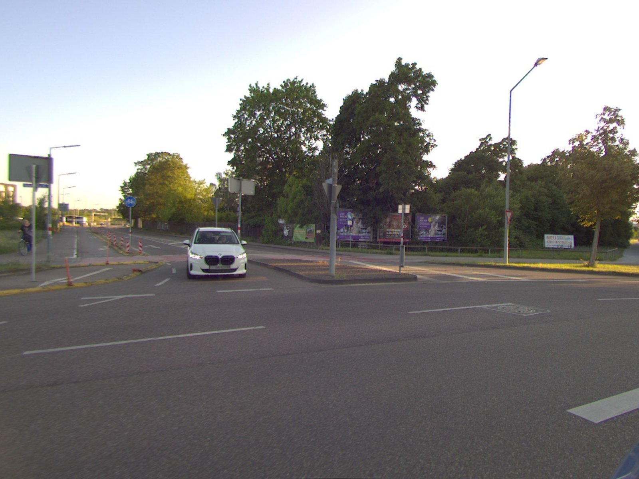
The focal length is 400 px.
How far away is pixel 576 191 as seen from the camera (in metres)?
21.1

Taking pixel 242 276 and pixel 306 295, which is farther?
pixel 242 276

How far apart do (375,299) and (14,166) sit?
16774 mm

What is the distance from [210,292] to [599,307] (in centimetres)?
883

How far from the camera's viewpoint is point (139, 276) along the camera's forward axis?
1281 centimetres

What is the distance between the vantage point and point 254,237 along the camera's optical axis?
1706 inches

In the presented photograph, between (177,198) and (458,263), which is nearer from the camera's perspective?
(458,263)

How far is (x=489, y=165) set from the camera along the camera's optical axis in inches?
1913

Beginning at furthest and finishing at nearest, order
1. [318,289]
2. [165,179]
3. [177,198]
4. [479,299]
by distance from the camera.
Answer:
[165,179], [177,198], [318,289], [479,299]

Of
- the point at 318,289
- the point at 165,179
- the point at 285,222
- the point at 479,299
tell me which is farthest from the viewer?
the point at 165,179

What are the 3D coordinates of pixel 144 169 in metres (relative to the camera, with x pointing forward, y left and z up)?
(77.74, 33.48, 13.01)

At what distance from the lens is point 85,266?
52.2 ft

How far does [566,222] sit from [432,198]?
32970mm

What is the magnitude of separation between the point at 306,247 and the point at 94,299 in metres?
24.9

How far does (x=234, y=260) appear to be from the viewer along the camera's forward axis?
1226 cm

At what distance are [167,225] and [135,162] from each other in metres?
17.6

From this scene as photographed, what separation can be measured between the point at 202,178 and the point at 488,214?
4615 centimetres

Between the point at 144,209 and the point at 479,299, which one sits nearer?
the point at 479,299

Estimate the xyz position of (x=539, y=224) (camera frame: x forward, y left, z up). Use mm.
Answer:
(54623, -31191, 2056)

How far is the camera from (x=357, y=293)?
1001 cm

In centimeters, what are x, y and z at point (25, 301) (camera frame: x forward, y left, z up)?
(846, 601, -122)

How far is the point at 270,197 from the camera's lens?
54.8 meters

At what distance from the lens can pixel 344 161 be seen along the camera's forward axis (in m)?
34.8
